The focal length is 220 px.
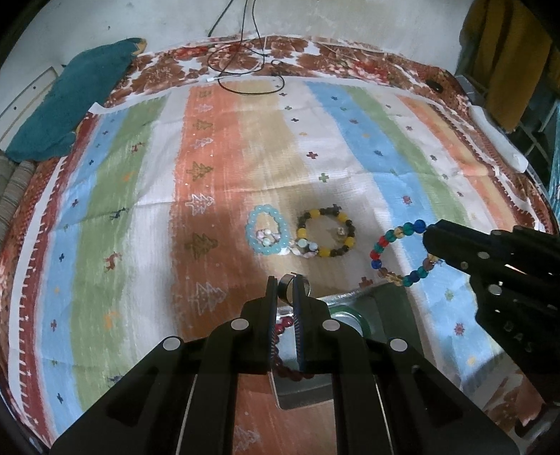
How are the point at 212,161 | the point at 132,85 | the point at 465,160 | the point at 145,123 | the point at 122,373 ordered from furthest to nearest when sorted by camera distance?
the point at 132,85
the point at 465,160
the point at 145,123
the point at 212,161
the point at 122,373

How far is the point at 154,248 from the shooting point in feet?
0.809

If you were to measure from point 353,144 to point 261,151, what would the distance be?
180 millimetres

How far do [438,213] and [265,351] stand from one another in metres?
0.396

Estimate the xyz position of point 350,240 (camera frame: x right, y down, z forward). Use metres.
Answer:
(0.093, 0.017, 0.278)

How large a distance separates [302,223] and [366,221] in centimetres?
9.5

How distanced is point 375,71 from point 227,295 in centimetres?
91.7

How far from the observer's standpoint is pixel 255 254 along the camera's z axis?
0.854ft

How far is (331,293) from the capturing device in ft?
0.802

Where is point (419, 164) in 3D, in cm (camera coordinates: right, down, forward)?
(29.8, -13.6, 38.7)

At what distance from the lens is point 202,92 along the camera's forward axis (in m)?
0.456

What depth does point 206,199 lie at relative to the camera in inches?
11.60

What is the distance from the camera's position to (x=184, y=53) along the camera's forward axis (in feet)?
1.884

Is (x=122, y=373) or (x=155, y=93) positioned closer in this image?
(x=122, y=373)

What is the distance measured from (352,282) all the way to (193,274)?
190 mm

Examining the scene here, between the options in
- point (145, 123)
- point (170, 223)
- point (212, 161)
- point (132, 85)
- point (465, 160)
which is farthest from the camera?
point (132, 85)

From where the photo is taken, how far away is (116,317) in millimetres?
195

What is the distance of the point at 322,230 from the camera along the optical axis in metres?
0.287

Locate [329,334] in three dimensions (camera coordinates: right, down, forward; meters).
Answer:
(0.018, 0.039, 0.071)

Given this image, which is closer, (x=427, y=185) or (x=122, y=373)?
(x=122, y=373)

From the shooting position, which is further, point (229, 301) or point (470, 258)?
point (229, 301)

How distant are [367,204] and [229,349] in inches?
11.78

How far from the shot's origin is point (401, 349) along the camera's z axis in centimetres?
5.9
